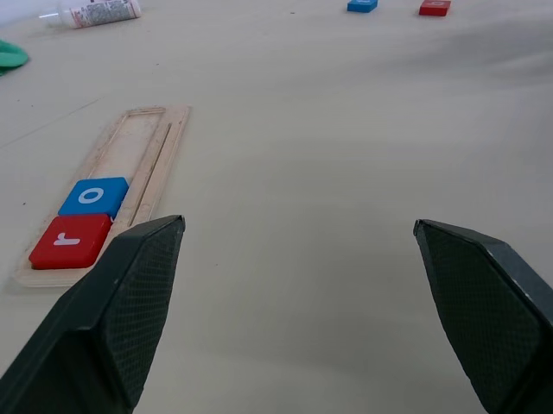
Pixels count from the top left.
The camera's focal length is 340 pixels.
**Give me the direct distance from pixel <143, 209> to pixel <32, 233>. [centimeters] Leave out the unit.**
6.8

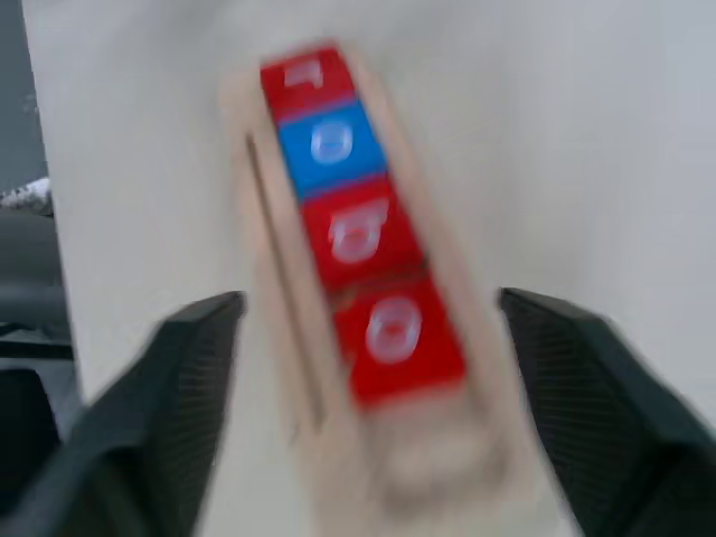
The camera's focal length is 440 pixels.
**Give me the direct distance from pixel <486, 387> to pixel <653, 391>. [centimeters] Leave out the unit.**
5.5

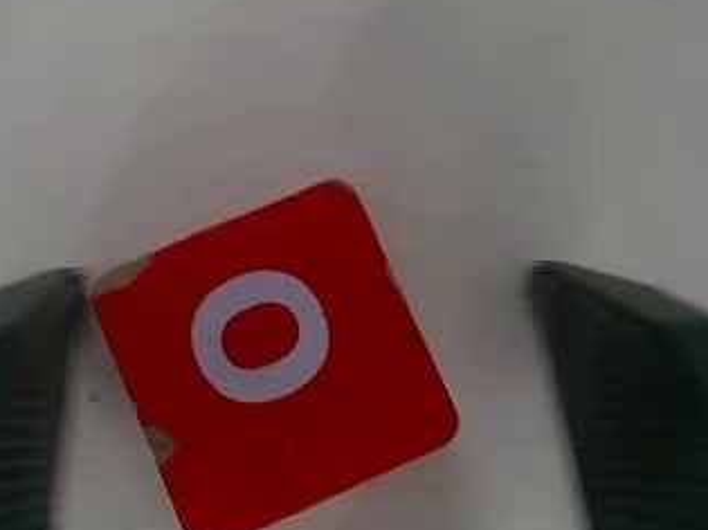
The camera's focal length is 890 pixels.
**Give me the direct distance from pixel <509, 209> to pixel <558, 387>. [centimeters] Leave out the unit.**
2.4

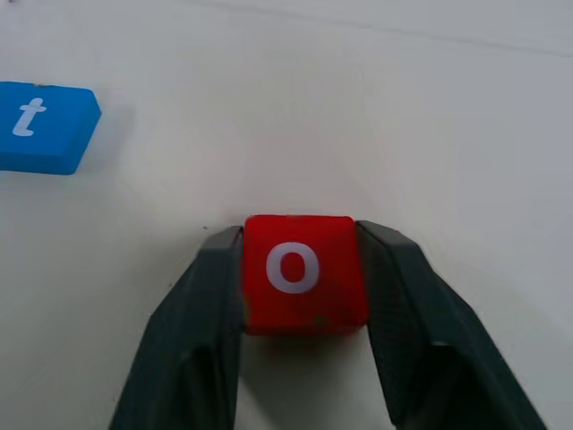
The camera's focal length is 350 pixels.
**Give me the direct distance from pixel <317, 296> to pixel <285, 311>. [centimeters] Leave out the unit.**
0.9

